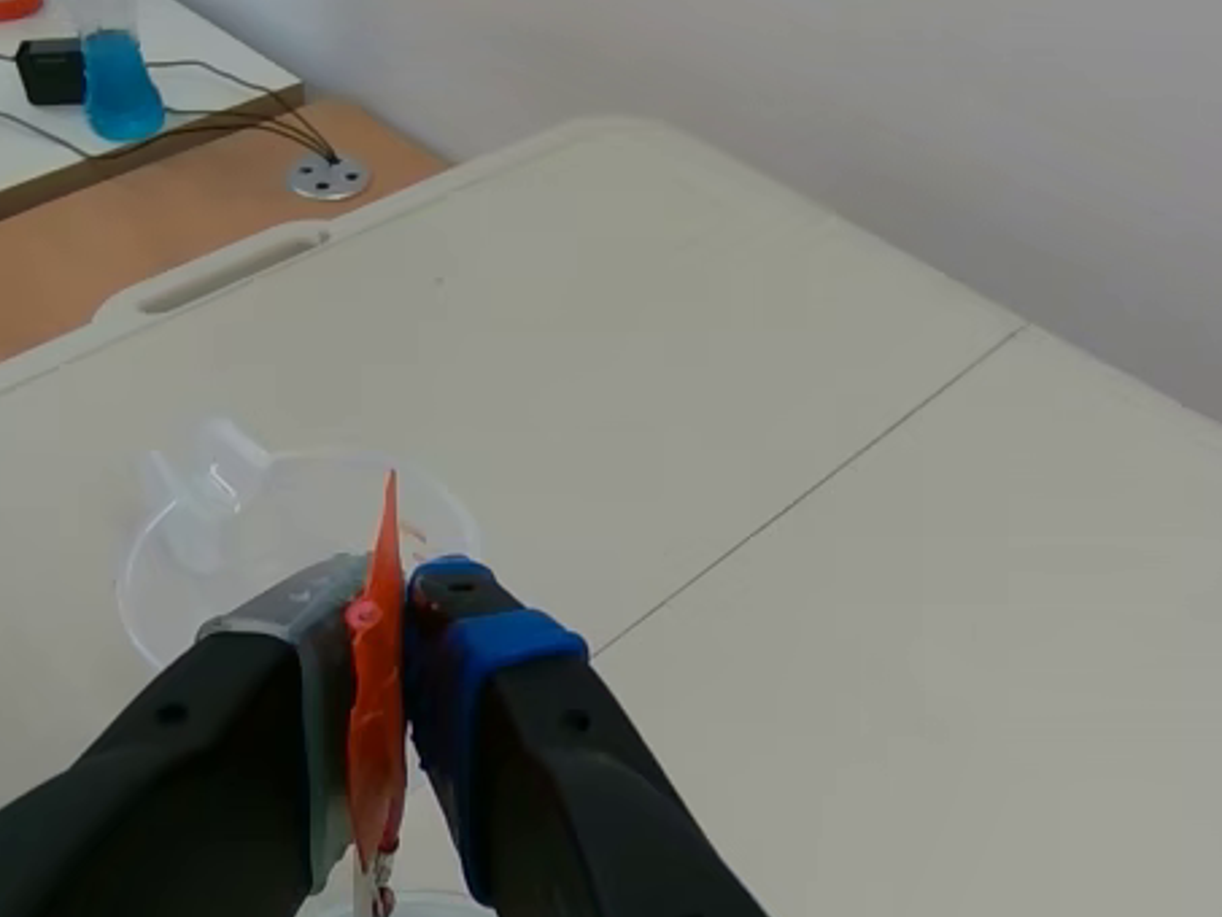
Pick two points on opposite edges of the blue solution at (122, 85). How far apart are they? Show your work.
Real size ~ 5.9 cm
Endpoints: (83, 87), (151, 84)
Size in the image = sqrt((151 - 83)**2 + (87 - 84)**2) = 68 px
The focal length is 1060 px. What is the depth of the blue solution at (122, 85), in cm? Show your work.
Distance from the camera = focal length * real size / size in the image = 1060 * 5.9 / 68 = 92.0 cm
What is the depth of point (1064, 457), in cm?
45.2
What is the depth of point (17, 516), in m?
0.401
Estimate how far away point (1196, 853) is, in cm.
34.0
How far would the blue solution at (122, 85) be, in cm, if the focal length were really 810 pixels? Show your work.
Distance from the camera = focal length * real size / size in the image = 810 * 5.9 / 68 = 70.3 cm
